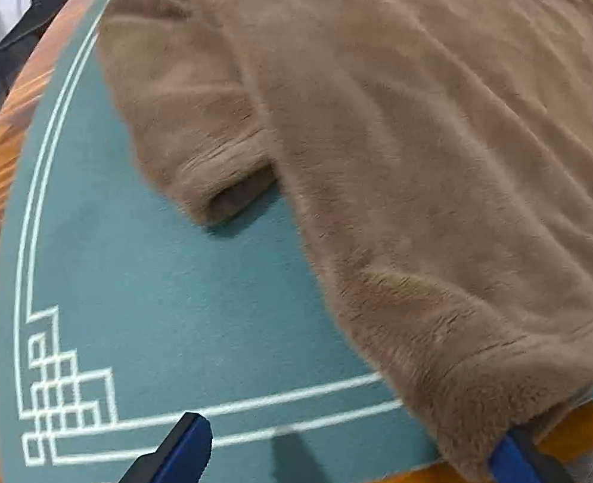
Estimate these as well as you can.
Please report the distance between the lens and the surface at (267, 203). Use meters. Answer: About 0.189 metres
Please report the distance between the lens and the surface at (92, 143). Use meters. Answer: About 0.222 metres
Please report the distance between the lens and the surface at (248, 368). Use meters. Answer: About 0.153 metres
Please report the distance between the lens and the surface at (154, 473). Use meters. Answer: About 0.074 metres
Please report the distance between the lens and the surface at (543, 207). Use meters. Answer: About 0.168 metres
Please report the distance between the lens and the surface at (209, 465). Use meters. Answer: About 0.135 metres
Camera distance of the surface at (294, 119) in meters? Answer: About 0.183 metres
